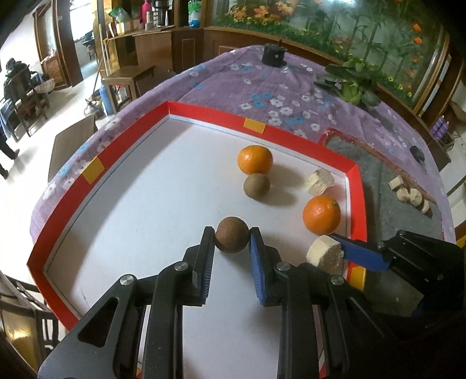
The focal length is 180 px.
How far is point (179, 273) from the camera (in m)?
0.072
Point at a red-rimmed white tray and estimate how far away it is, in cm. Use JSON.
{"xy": [357, 201], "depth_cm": 15.3}
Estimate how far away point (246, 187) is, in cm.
15.0
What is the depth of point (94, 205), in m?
0.139
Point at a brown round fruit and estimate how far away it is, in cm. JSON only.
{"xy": [231, 238], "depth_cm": 10.7}
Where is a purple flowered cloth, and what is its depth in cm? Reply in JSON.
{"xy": [262, 87], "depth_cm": 31.1}
